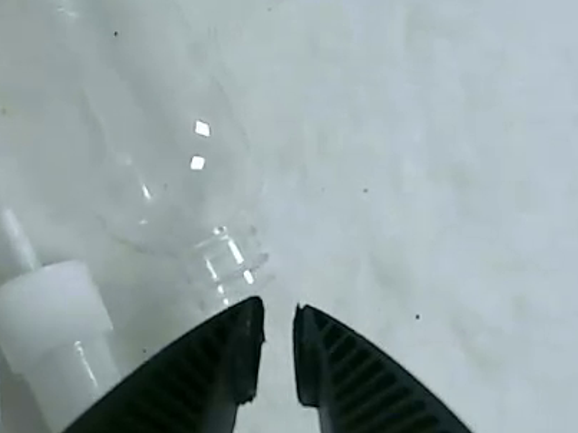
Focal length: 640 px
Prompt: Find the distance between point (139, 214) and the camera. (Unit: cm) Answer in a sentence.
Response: Looking through the camera, point (139, 214) is about 16.9 cm away.

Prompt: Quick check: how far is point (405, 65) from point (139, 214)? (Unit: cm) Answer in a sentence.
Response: distance from point (405, 65) to point (139, 214) is roughly 9.5 cm

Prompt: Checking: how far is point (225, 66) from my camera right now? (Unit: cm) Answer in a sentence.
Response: Seen from the camera, point (225, 66) lies at a depth of 18.9 cm.

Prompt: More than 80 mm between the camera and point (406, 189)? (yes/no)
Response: yes

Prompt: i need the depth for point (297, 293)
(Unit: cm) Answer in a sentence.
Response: The z-distance from the camera to point (297, 293) is 17.0 cm.

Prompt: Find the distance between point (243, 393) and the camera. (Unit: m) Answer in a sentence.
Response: From the lens, point (243, 393) is about 0.123 m away.

